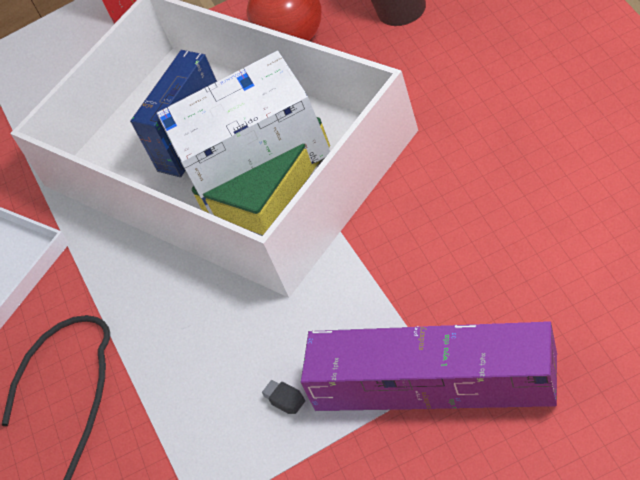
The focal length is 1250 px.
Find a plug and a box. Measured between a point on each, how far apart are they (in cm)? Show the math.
Plug: at (284, 397), depth ≈ 96.4 cm
Box: at (242, 123), depth ≈ 105.3 cm
Offset in the image plane ≈ 22.2 cm
Depth offset = 105.3 − 96.4 = 8.9 cm
Total distance = √(offset in the image plane² + depth offset²) = √(22.2² + 8.9²) = 23.9 cm
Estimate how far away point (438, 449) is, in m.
0.917
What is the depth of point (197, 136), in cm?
105.8
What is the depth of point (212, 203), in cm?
108.2
